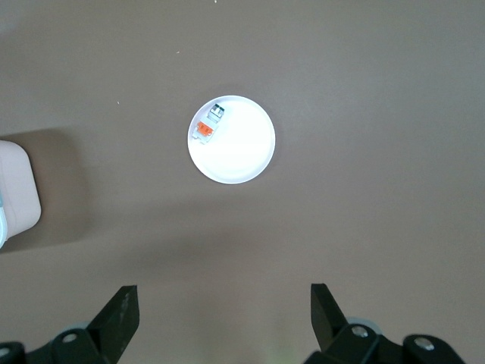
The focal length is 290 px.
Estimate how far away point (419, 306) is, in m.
0.669
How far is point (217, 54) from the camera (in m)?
0.614
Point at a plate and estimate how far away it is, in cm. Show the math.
Position in the image: (238, 152)
Opposite edges: (231, 95), (231, 183)
Span in the image = 183 - 95 = 88 px
Real span ~ 18.5 cm
Depth = focal length * real span / span in the image = 290 * 18.5 / 88 = 61.0 cm
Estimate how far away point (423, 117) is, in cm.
62.0
